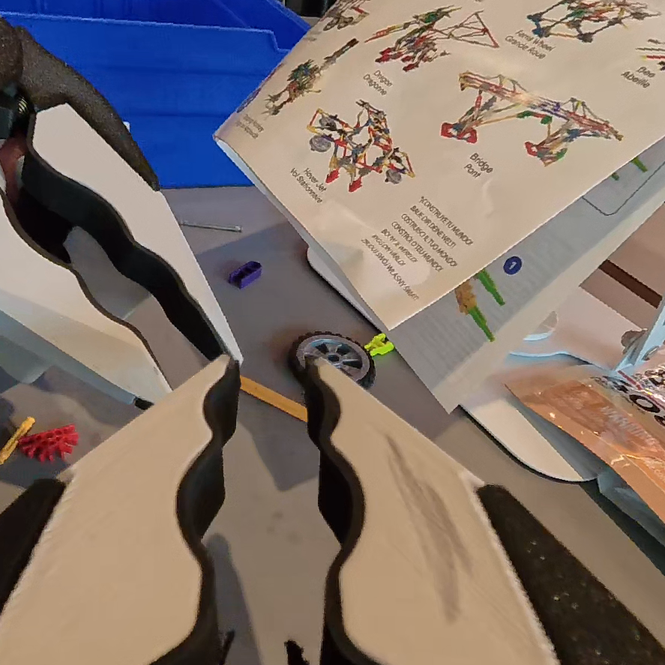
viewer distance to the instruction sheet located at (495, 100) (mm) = 215
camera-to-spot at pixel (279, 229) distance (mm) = 429
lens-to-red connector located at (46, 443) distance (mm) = 234
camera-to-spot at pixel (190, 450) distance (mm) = 98
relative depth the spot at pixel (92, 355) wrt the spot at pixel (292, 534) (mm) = -68
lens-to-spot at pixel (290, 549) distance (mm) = 224
